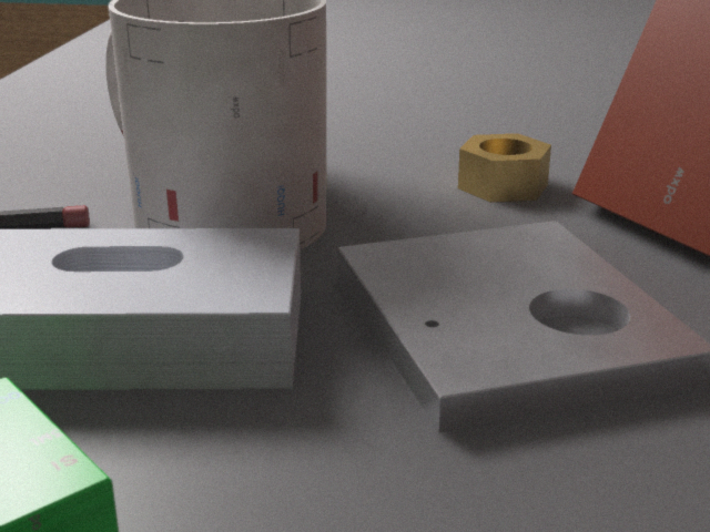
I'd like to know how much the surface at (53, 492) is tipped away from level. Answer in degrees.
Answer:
0
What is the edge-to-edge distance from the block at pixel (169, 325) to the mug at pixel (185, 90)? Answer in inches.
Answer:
1.0
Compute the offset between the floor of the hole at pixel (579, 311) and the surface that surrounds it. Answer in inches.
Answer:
0.4
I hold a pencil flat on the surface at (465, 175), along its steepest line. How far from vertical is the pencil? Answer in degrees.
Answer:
0
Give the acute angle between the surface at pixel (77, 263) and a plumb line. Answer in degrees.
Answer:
0
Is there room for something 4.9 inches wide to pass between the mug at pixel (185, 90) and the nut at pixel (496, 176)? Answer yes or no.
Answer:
No.
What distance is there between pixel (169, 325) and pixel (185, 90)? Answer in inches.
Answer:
4.1
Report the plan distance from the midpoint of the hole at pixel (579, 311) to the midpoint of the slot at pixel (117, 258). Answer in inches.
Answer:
6.2
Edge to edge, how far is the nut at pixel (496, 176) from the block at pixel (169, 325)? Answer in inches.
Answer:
4.9
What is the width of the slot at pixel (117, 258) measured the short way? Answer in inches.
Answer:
0.8
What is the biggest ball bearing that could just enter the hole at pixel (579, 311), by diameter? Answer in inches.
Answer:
1.3
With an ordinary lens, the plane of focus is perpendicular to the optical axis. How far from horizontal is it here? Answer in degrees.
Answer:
65
